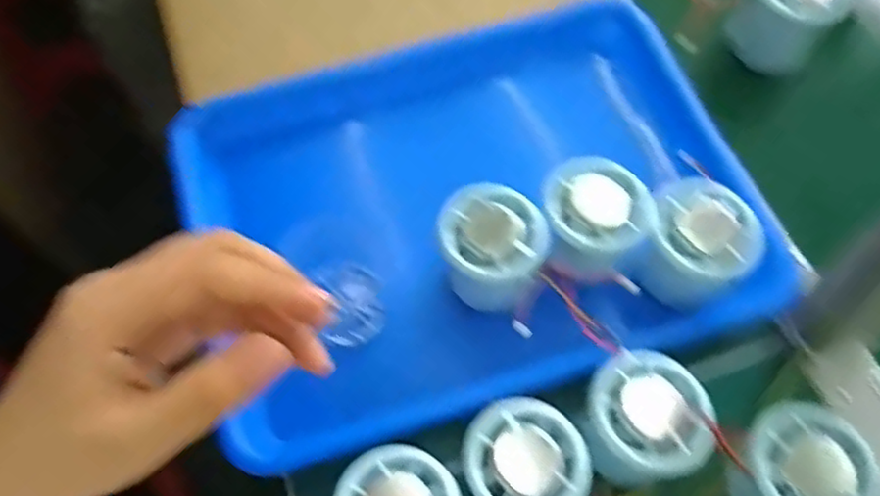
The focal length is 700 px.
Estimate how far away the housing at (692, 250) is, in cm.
39.1
